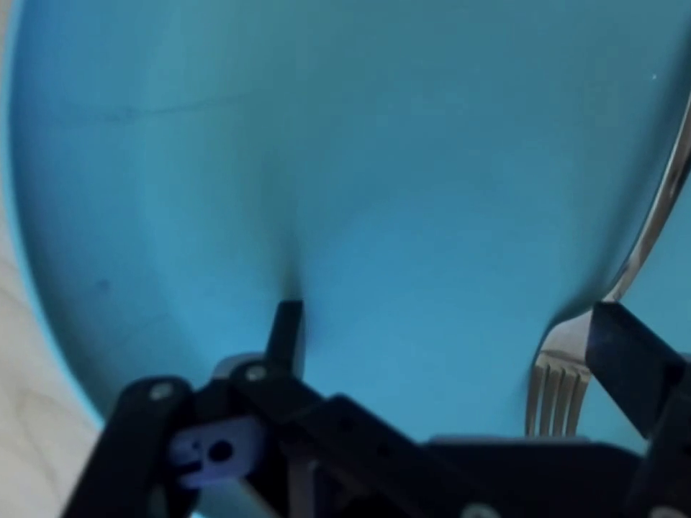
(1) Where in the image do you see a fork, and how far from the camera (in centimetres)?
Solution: (670, 177), 17.0 cm
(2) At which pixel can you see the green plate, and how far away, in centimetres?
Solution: (429, 215), 16.3 cm
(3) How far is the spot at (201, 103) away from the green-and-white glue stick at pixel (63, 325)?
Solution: This image doesn't seem to have a green-and-white glue stick in it.
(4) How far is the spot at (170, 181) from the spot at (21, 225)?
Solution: approx. 3.7 cm
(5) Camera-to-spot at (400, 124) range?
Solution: approx. 15.6 cm
